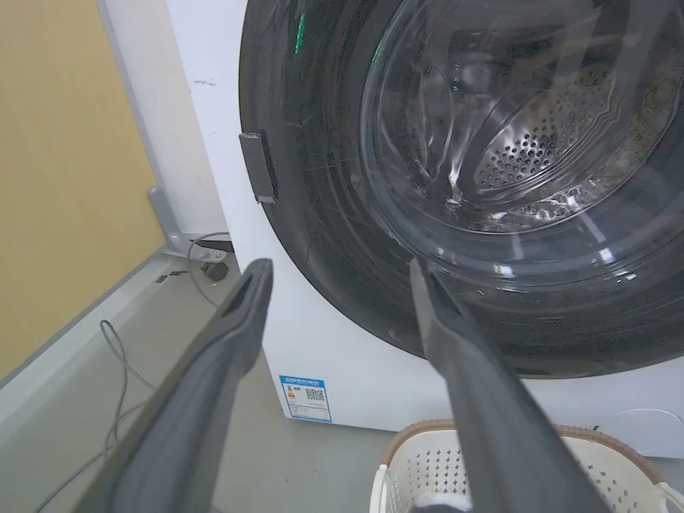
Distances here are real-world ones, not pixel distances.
Please give distance of pixel column 261, row 240 from pixel column 189, row 29. Round it. Write numbers in words. Twenty centimetres.
Work out how far pixel column 72, row 446 is from the camera's viewpoint. Round it. Write numbers in words. Sixty-one centimetres.
What is the distance between pixel column 657, row 415 and pixel column 223, row 241, measured point to point? Round it. Write numbers in words. One hundred three centimetres.
Which one's nearer, pixel column 161, row 291 or pixel column 657, row 415? Pixel column 657, row 415.
Which sits further from the lens, pixel column 223, row 241 or pixel column 394, row 127? Pixel column 223, row 241.
Distance, pixel column 72, row 446 to pixel column 161, row 291? Round it. Write numbers in words. Forty-five centimetres.
Could you estimate how far pixel column 261, row 240 is from the camera? Round it. Write numbers in words. Thirty-eight centimetres.
At what distance from the camera does pixel column 189, row 29 appear? Round it. Write numbers in words. Twenty-eight centimetres.
